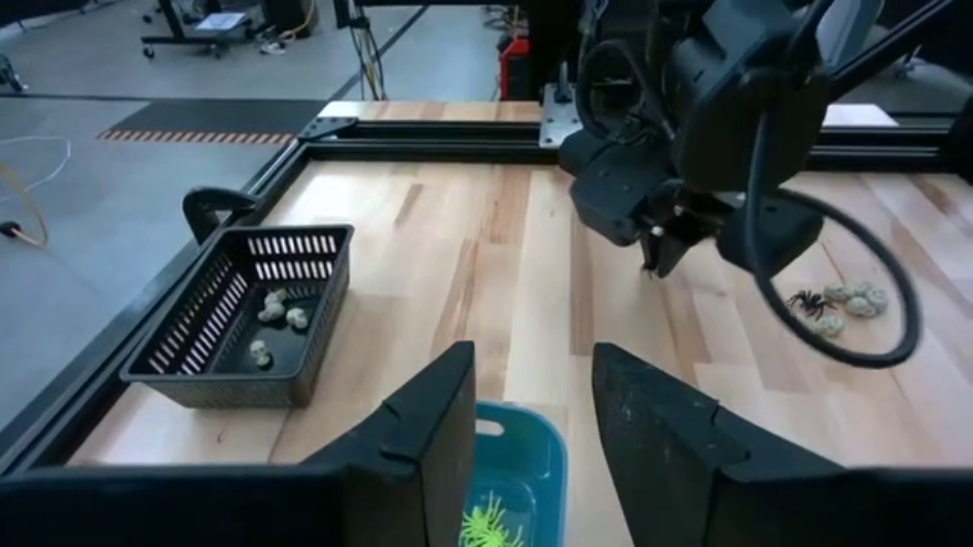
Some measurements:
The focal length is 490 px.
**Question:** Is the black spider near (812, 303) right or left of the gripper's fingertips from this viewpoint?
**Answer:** right

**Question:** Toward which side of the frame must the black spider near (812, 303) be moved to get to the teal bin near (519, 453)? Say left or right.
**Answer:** left

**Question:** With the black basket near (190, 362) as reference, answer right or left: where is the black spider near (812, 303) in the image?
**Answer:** right

